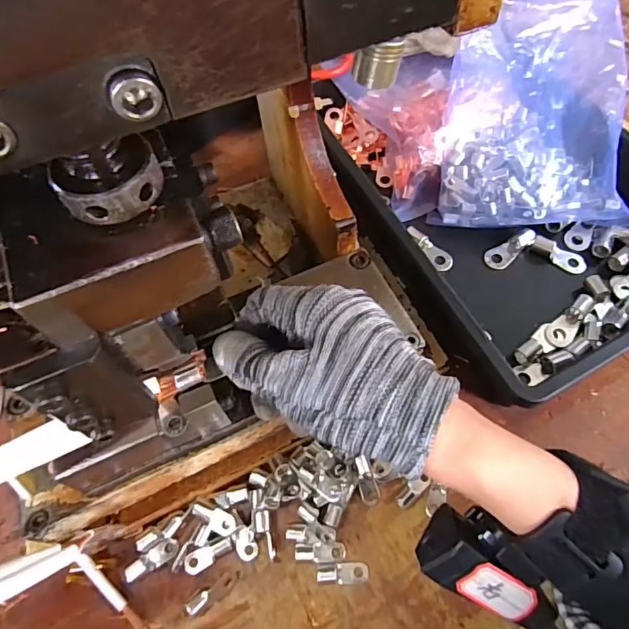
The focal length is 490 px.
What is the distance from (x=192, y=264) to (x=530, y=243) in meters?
0.359

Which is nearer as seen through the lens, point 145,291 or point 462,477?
point 145,291

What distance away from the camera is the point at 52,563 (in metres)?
0.255

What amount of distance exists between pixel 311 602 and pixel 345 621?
23 millimetres

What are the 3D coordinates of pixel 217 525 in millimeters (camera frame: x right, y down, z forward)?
(-62, 138, 339)

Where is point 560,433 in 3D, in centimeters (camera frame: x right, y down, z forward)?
(18.3, 8.8, 35.8)

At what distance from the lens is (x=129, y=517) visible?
1.113ft

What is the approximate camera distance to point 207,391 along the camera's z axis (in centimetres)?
24.9

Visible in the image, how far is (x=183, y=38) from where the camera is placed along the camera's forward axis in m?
0.106

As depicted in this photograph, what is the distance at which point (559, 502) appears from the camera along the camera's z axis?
21.0 cm

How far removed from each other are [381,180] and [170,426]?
0.328 meters

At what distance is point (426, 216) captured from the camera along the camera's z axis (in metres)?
0.457

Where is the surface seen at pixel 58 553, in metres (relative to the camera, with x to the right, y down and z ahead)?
(-0.123, 0.115, 0.258)

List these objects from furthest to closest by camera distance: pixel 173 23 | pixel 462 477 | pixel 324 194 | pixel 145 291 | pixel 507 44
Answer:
1. pixel 507 44
2. pixel 324 194
3. pixel 462 477
4. pixel 145 291
5. pixel 173 23

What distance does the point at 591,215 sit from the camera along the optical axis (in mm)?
417

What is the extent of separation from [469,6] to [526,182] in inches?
12.87

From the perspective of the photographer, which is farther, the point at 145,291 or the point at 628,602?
the point at 628,602

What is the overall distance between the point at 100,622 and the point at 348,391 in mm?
241

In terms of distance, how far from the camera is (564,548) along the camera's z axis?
209mm

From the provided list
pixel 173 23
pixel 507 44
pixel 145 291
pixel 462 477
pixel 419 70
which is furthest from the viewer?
pixel 419 70

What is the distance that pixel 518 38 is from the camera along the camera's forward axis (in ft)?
1.282

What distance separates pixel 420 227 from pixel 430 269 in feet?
0.374

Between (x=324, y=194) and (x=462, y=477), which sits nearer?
(x=462, y=477)
